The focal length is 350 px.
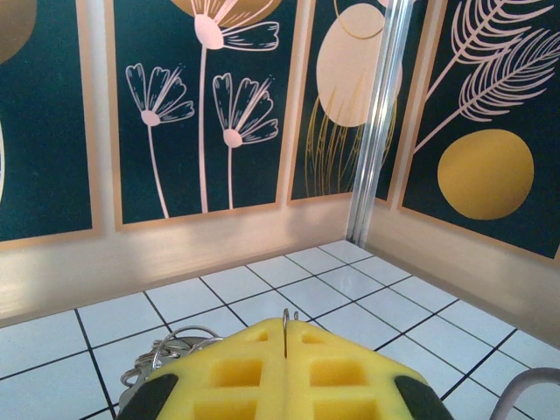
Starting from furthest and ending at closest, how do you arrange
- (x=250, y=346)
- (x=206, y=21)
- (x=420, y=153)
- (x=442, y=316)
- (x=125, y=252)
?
(x=420, y=153) → (x=442, y=316) → (x=125, y=252) → (x=206, y=21) → (x=250, y=346)

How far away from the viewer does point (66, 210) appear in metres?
0.487

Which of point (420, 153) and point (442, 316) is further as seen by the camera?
point (420, 153)

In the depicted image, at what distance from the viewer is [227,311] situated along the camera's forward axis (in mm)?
547

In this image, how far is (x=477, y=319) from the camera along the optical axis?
1.955 ft

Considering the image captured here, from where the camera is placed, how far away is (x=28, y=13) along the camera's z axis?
39.7 cm

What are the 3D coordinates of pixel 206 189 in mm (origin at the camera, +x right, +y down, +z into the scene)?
(-129, -40, 617)

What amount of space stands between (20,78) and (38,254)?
0.232m

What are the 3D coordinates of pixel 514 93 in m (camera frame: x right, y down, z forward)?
(0.427, -0.215, 0.621)

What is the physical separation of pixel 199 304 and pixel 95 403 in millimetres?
206

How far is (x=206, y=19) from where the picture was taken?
1.720 ft

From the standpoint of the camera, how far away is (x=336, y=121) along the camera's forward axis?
0.770 m

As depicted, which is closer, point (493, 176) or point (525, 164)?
point (525, 164)

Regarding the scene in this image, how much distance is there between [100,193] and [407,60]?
2.242 feet

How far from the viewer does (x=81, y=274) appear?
0.526 metres

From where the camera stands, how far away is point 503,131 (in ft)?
2.105

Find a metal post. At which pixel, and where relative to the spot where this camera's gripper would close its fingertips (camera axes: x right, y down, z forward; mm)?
(378,131), offset (239, -227, 734)

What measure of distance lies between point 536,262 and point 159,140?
27.33 inches
